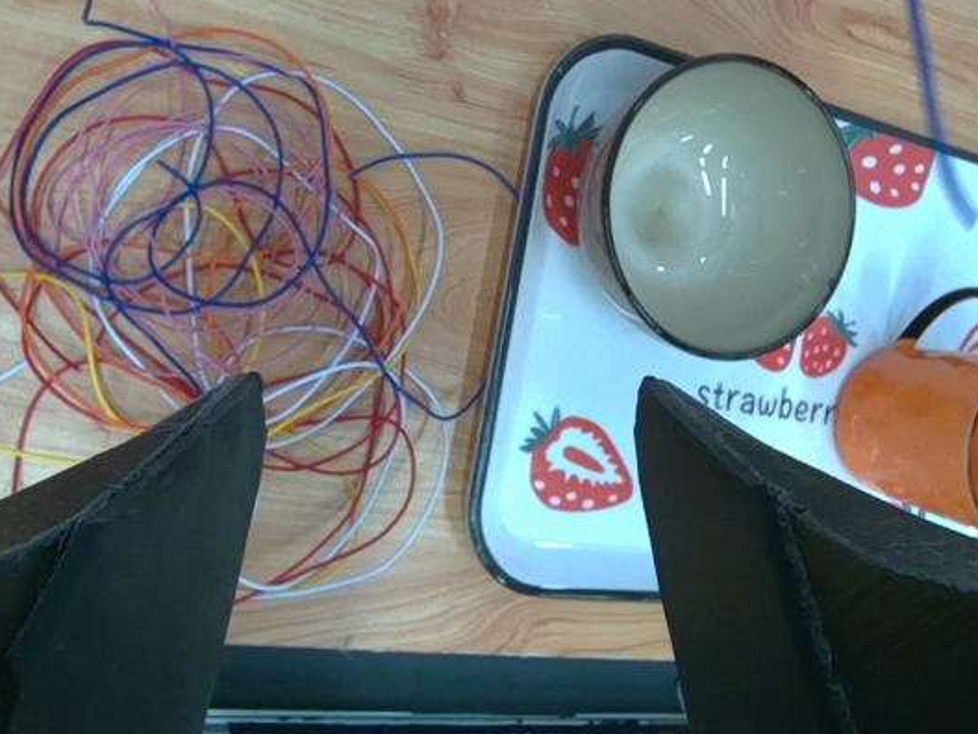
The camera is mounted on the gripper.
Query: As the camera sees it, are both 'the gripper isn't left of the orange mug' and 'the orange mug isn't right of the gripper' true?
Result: no
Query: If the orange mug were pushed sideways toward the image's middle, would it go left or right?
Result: left
